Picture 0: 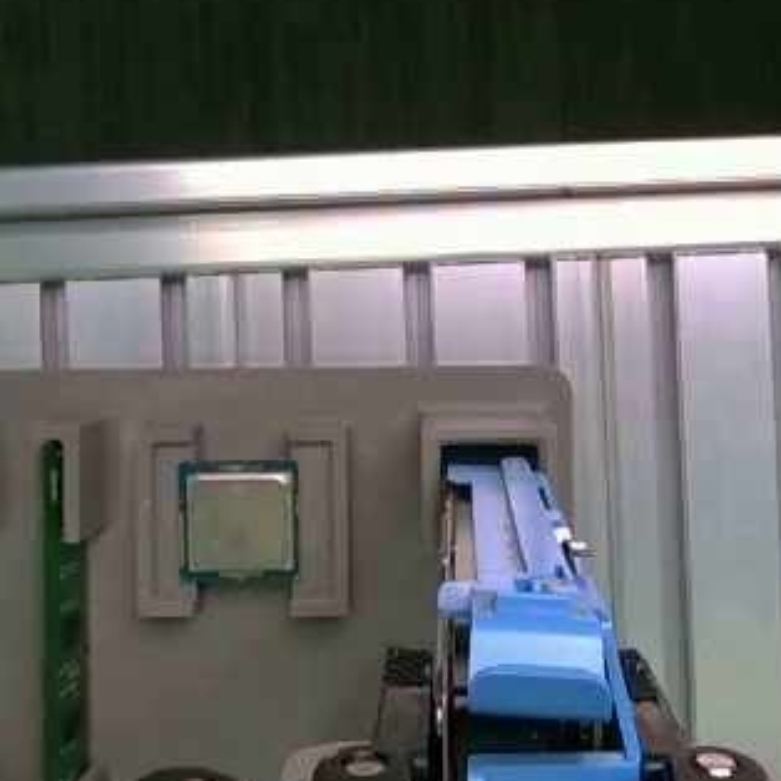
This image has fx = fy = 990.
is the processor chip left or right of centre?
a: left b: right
a
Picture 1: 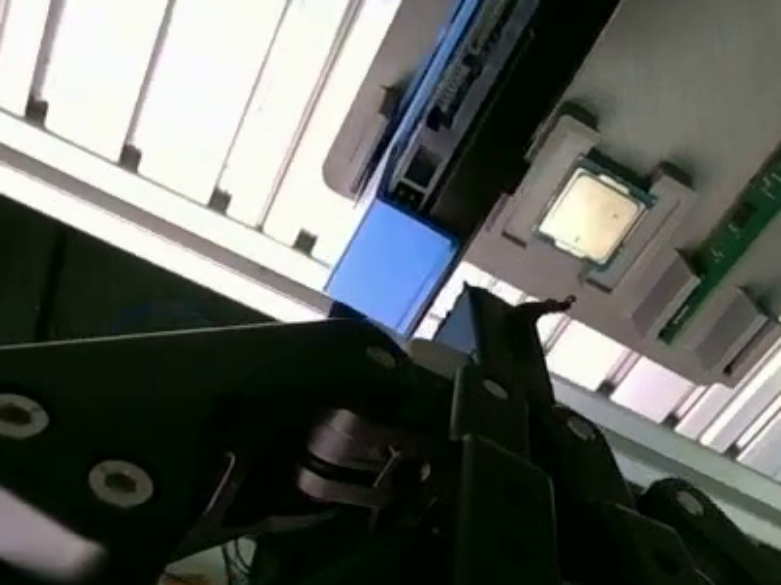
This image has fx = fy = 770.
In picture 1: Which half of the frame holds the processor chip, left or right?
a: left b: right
b
